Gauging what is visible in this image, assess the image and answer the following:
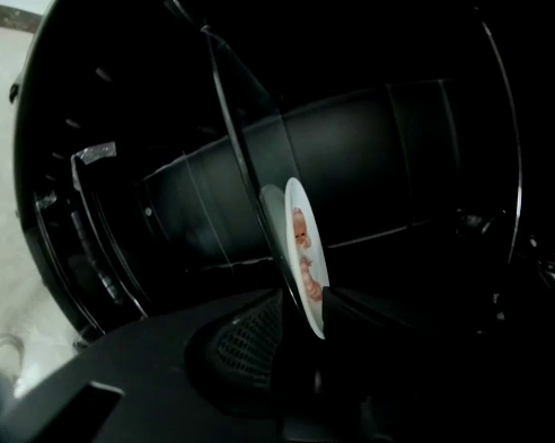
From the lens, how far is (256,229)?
37.5 centimetres

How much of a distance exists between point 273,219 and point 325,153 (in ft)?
0.735

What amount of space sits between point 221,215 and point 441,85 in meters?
0.534

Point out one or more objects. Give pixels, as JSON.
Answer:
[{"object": "white plate", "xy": [302, 215]}]

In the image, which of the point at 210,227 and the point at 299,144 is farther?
the point at 210,227

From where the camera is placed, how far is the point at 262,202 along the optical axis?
0.115 metres

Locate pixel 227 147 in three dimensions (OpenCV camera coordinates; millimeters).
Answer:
(-104, -148, 323)

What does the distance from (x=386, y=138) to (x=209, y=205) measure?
391 millimetres

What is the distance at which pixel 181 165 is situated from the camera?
0.362 m

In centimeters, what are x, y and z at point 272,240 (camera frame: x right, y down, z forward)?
(-0.3, 1.2, 11.0)

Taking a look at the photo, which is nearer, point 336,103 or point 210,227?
point 336,103

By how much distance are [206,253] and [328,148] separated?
38.2 cm

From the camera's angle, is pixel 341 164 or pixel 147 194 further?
pixel 147 194

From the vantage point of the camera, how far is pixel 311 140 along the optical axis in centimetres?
27.8

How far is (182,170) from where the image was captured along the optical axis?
0.367 meters

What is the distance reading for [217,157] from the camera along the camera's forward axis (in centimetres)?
33.6

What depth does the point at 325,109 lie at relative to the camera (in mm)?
252

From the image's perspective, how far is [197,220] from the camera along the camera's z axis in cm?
40.5
